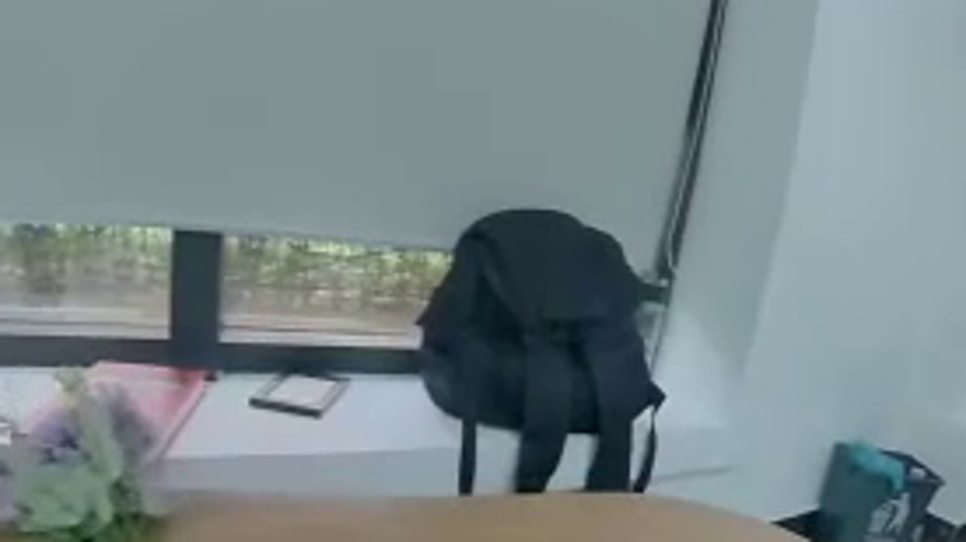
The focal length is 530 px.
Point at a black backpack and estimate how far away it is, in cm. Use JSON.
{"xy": [540, 344], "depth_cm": 77.9}
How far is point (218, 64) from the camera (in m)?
0.609
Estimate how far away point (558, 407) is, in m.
0.763
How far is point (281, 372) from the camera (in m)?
0.815
